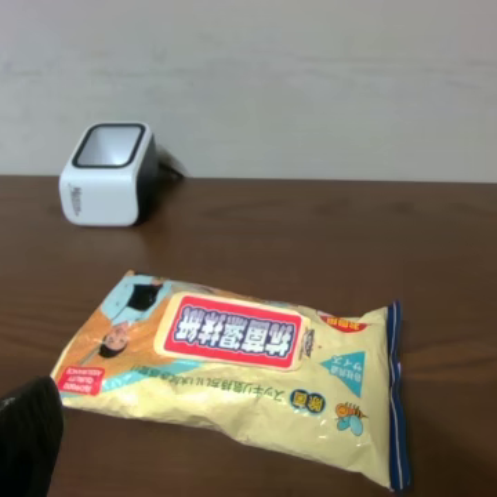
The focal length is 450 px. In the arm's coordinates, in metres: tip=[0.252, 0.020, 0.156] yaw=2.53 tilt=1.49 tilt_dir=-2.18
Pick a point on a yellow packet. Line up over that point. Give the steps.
Yellow packet: at (191, 354)
Going straight down, the gripper lands: below the picture
Gap right in the picture ≈ -0.056 m
Gap up in the picture ≈ 0.139 m
Picture right, in the arm's axes = (cos(yaw), sin(yaw)) = (cos(2.53), sin(2.53)) = (-0.819, 0.574)
Picture up, in the arm's axes = (-sin(yaw), cos(yaw)) = (-0.574, -0.819)
Move = gap right × picture right + gap up × picture up = -0.056 × (-0.819, 0.574) + 0.139 × (-0.574, -0.819) = (-0.034, -0.146) m
Goal = tip + move = (0.252, 0.020) + (-0.034, -0.146) = (0.218, -0.126) m
Length of the move = √((-0.034)² + (-0.146)²) = 0.150 m
Lined up already (within 0.02 m)? 0.150 ≥ 0.02, so no
